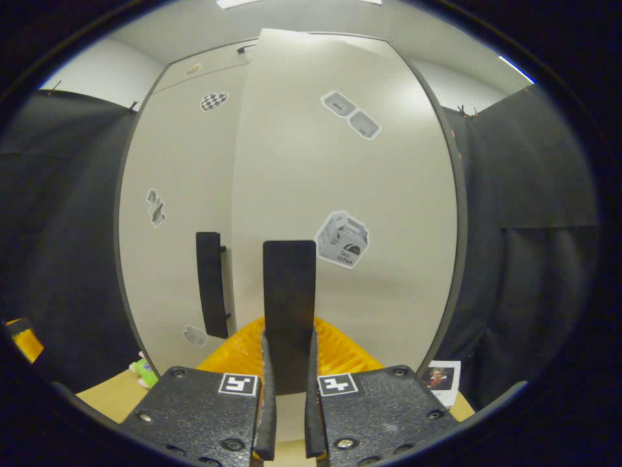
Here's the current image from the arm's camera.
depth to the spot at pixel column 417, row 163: 7.5 inches
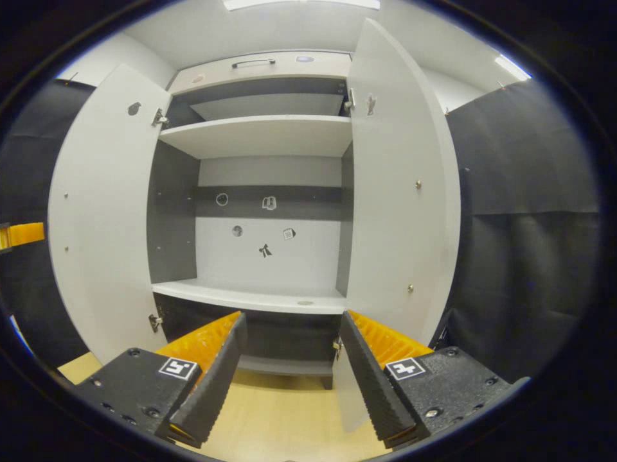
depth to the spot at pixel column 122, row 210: 12.0 inches
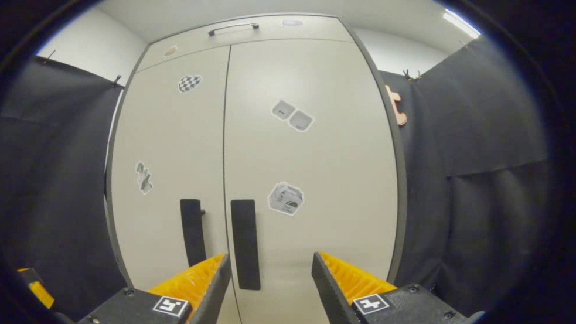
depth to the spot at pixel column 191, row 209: 8.5 inches
